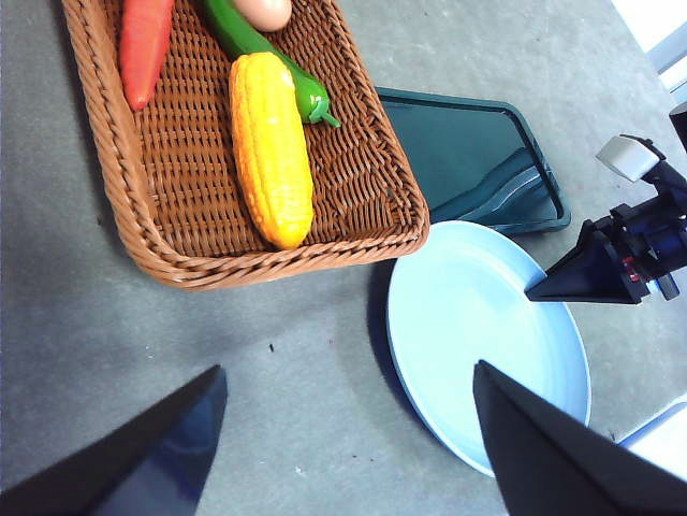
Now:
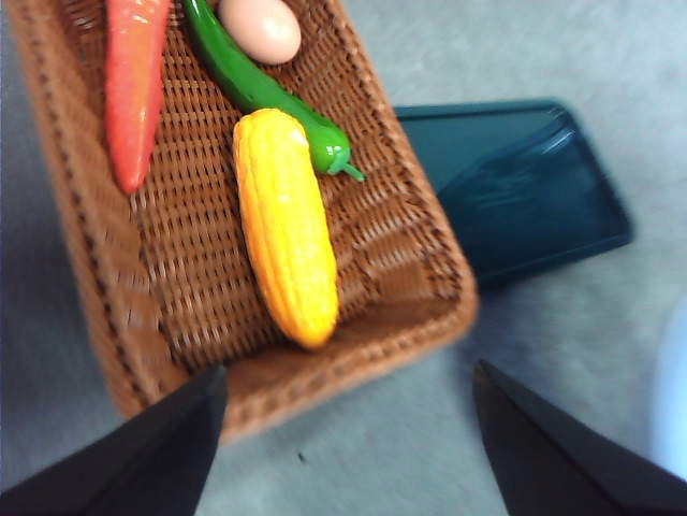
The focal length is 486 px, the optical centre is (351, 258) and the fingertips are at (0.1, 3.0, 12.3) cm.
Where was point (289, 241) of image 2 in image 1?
[275, 155]
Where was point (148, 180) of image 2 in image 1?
[152, 104]
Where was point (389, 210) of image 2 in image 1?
[360, 154]
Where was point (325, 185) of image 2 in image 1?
[306, 133]
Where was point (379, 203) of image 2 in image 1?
[352, 149]
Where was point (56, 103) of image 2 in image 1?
[89, 16]
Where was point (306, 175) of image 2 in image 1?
[292, 109]
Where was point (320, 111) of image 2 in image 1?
[305, 72]
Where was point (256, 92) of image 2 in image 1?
[250, 45]
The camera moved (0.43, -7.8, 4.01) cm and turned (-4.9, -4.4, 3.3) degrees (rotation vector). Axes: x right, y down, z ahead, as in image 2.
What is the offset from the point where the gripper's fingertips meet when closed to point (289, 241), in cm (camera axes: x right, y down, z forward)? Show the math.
Same point in image 1: (275, 155)
Lens distortion: small
Without the rotation = (275, 155) rotated by (4.9, 4.4, -3.3) degrees = (305, 115)
Parallax in y = 115 - 241 = -126 px
Pixels from centre = 115 - 258 = -143 px
Depth = (focal length * move down - pixels from centre * move ahead) / parallax = (486 * (-7.8) - (-143) * 4.01) / (-126) = (-3790.8 - (-573.43)) / (-126) = -3217.37 / (-126) = 25.5 cm
Right of the camera = (x - centre x) * depth / focal length = (289 - 351) * 25.5 / 486 = -3.3 cm
Down from the camera = (y - centre y) * depth / focal length = (241 - 258) * 25.5 / 486 = -0.9 cm
Offset = (right, down, depth) - fingertips = (-3.3, -0.9, 25.5) - (0.1, 3.0, 12.3) = (-3.4, -3.9, 13.2) cm
Between the fingers? no
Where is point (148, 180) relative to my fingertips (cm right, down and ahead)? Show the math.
Same point in image 1: (152, 104)
Lens distortion: small
Without the rotation = (152, 104) rotated by (4.9, 4.4, -3.3) degrees = (179, 73)
Parallax in y = 73 - 180 = -107 px
Pixels from centre = 73 - 258 = -185 px
Depth = (focal length * move down - pixels from centre * move ahead) / parallax = (486 * (-7.8) - (-185) * 4.01) / (-107) = (-3790.8 - (-741.85)) / (-107) = -3048.95 / (-107) = 28.5 cm
Right of the camera = (x - centre x) * depth / focal length = (148 - 351) * 28.5 / 486 = -11.9 cm
Down from the camera = (y - centre y) * depth / focal length = (180 - 258) * 28.5 / 486 = -4.6 cm
Offset = (right, down, depth) - fingertips = (-11.9, -4.6, 28.5) - (0.1, 3.0, 12.3) = (-12.0, -7.6, 16.2) cm
Between the fingers? no
